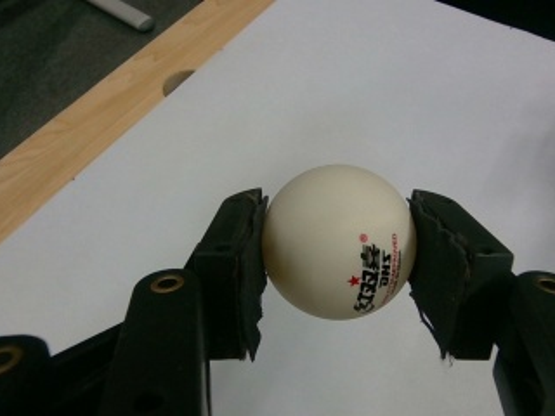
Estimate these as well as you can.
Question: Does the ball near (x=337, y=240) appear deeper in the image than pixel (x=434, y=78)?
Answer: No

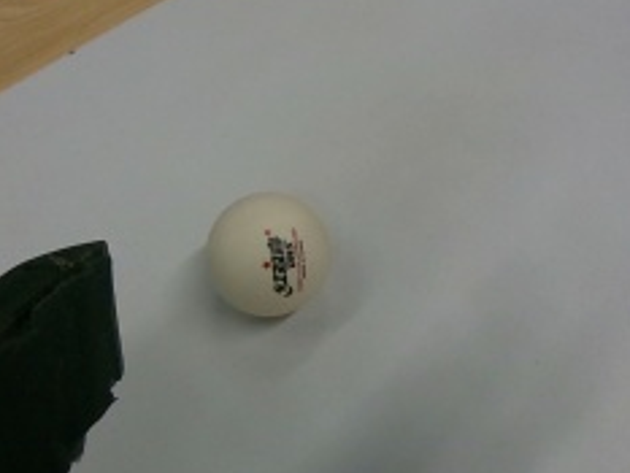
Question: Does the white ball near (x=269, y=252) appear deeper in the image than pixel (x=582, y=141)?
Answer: No

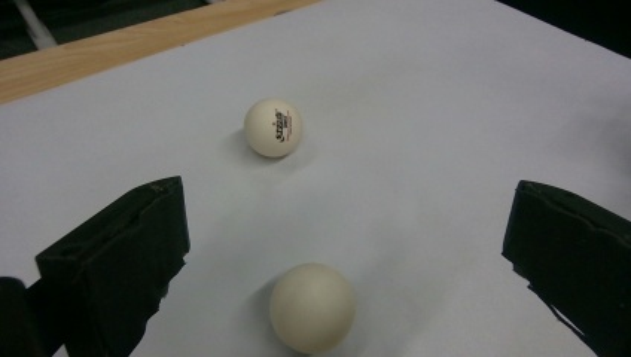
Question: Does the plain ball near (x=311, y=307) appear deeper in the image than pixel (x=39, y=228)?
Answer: No

